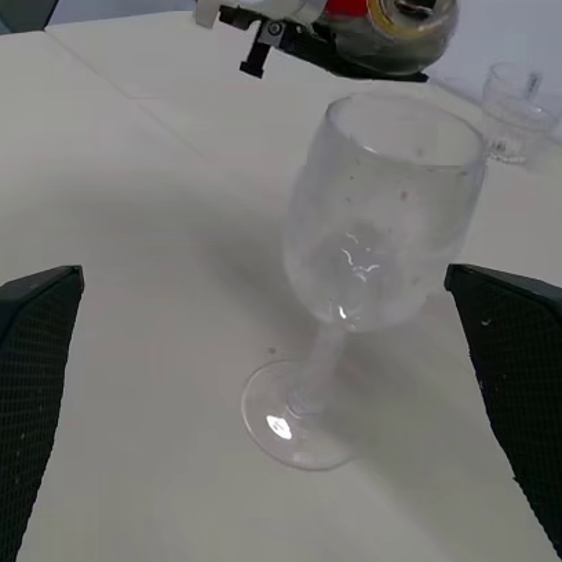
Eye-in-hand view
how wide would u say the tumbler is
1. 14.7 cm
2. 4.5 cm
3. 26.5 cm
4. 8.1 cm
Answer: 4
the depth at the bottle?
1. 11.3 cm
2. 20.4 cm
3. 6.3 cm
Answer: 2
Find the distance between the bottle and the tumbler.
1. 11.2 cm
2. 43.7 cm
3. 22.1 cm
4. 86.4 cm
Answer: 2
